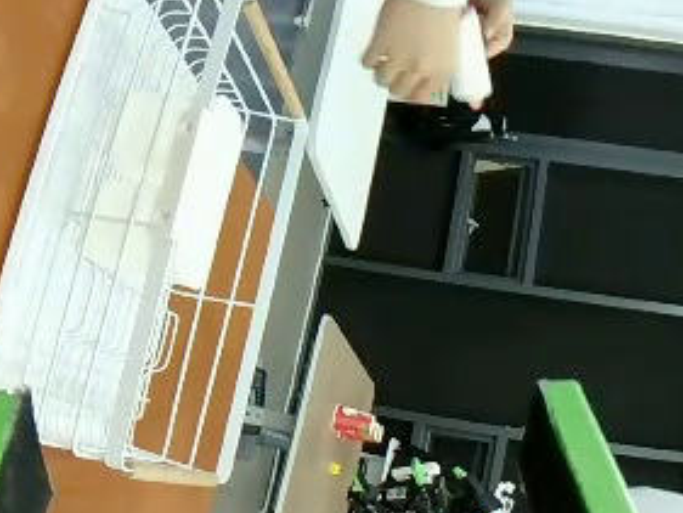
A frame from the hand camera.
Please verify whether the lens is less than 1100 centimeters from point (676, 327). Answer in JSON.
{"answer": true}
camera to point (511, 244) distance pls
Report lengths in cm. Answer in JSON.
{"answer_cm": 545.3}
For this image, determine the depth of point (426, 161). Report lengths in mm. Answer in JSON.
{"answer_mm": 5703}
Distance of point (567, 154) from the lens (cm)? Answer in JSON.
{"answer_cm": 558.4}
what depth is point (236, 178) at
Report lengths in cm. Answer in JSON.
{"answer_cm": 120.6}
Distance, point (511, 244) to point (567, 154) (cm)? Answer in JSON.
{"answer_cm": 71.9}
